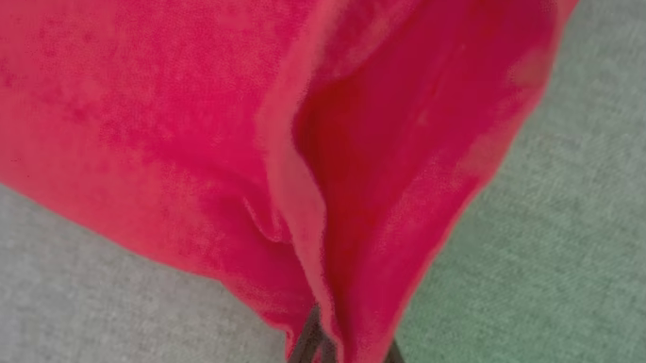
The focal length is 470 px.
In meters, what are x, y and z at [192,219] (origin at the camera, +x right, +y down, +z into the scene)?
(-0.029, 0.009, 0.104)

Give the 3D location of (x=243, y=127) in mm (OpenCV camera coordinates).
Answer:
(-17, -11, 105)

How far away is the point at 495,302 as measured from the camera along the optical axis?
103 millimetres

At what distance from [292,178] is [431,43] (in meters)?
0.041

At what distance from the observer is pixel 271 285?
10.1 centimetres

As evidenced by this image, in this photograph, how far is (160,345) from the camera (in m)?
0.110

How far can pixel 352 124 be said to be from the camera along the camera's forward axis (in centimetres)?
10.1

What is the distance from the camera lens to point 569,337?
10.1cm

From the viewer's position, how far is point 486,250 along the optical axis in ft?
0.340

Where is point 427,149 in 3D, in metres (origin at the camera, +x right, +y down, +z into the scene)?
(0.022, -0.007, 0.099)

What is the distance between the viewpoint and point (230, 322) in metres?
0.108

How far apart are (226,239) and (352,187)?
0.030 m

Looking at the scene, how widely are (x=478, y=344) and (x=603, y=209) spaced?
0.042m

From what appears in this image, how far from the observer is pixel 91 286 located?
11.2cm

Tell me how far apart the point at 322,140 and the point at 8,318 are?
0.297 ft

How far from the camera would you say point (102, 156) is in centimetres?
10.8

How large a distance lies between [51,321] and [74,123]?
4.9 cm
